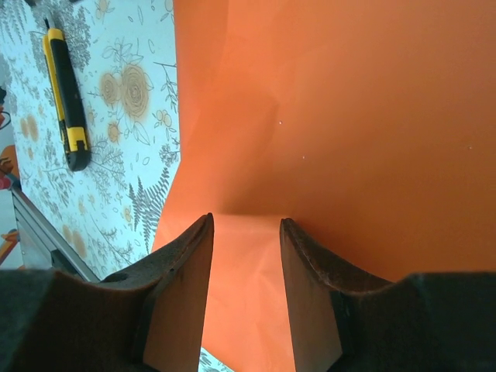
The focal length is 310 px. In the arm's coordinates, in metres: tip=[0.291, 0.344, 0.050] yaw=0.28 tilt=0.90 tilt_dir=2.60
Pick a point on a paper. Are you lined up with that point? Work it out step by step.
Paper: pixel (349, 116)
Where the gripper would land, going straight down: (264, 216)
Gap right in the image ≈ 0.039 m
Gap up in the image ≈ 0.051 m
Image right, in the arm's axes = (cos(yaw), sin(yaw)) = (cos(0.28), sin(0.28)) = (0.961, 0.276)
Image up, in the arm's axes = (-sin(yaw), cos(yaw)) = (-0.276, 0.961)
Move = gap right · image right + gap up · image up = 0.039 · (0.961, 0.276) + 0.051 · (-0.276, 0.961) = (0.023, 0.060) m
Goal = tip + move = (0.291, 0.344) + (0.023, 0.060) = (0.314, 0.404) m
Length of the move = √(0.023² + 0.060²) = 0.064 m
Lined up (within 0.02 m)? 0.064 ≥ 0.02, so no
